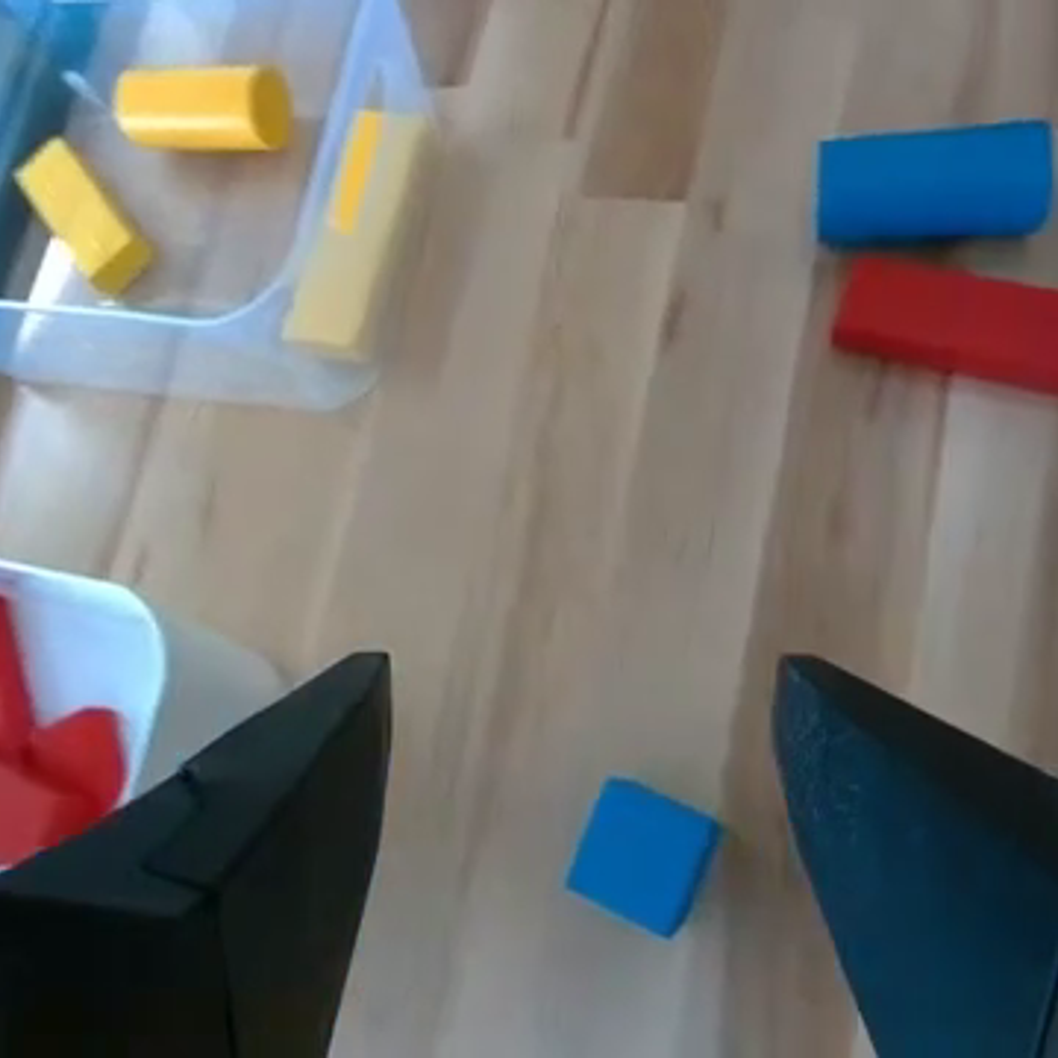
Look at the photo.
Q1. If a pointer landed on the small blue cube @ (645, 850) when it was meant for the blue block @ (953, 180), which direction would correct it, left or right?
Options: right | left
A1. right

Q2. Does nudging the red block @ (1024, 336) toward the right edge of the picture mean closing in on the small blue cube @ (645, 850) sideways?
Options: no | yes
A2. no

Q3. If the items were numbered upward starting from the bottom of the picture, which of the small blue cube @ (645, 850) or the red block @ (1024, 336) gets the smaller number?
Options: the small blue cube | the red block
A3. the small blue cube

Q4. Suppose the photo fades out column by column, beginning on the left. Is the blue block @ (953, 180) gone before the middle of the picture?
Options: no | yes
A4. no

